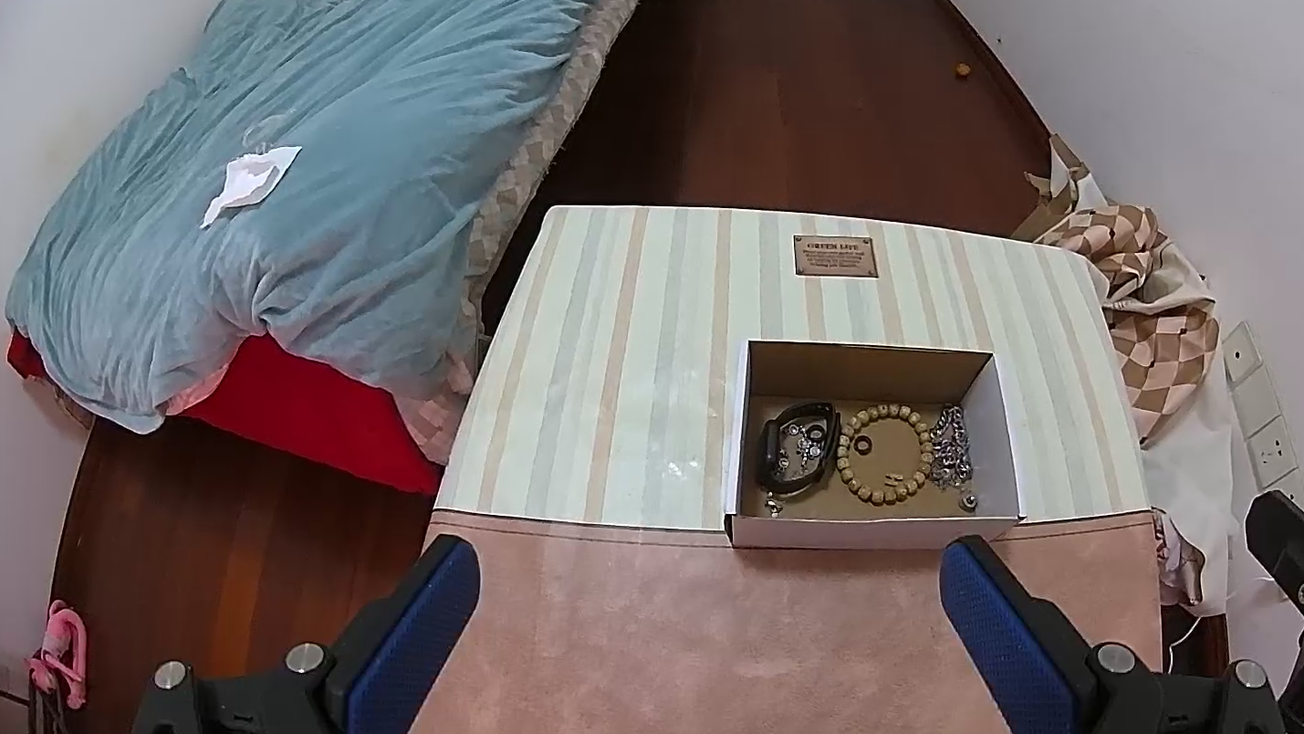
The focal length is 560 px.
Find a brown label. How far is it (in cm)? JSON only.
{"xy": [817, 256], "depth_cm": 49.5}
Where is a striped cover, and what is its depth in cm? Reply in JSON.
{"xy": [599, 416], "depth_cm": 42.1}
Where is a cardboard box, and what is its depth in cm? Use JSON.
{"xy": [781, 375], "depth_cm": 39.4}
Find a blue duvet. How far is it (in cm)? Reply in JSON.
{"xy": [401, 46], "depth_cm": 57.6}
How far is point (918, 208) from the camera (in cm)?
117.3
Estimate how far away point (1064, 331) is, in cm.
43.9
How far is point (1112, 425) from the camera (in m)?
0.39
